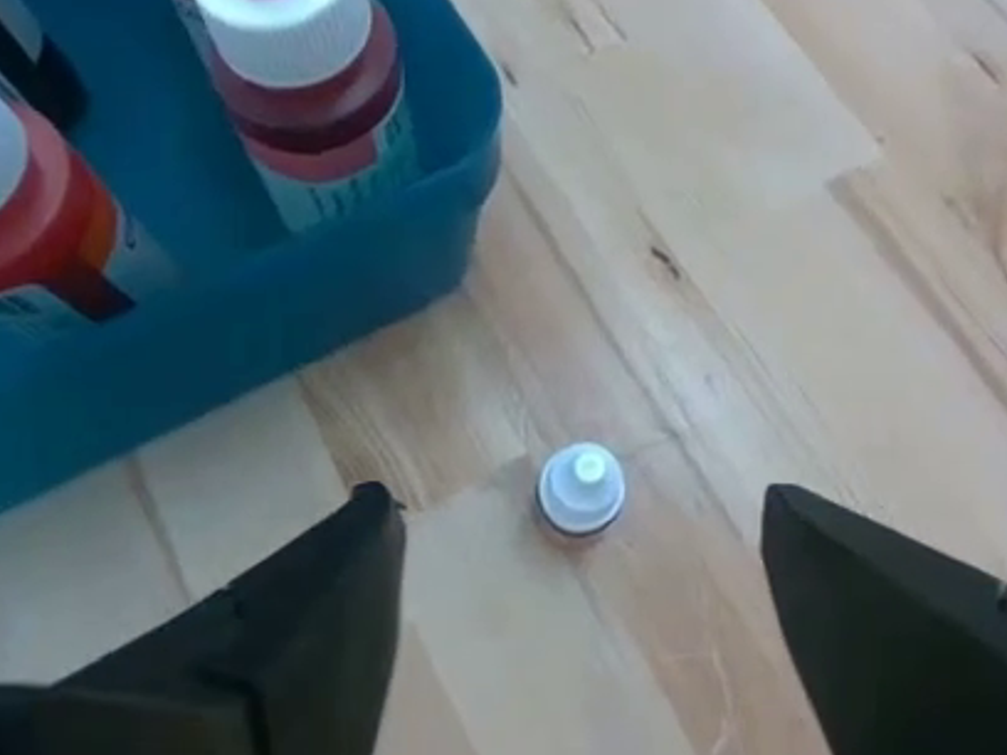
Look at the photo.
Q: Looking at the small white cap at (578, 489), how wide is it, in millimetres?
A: 18 millimetres
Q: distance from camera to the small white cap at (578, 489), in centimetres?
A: 16.2 centimetres
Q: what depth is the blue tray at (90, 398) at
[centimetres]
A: 15.8 centimetres
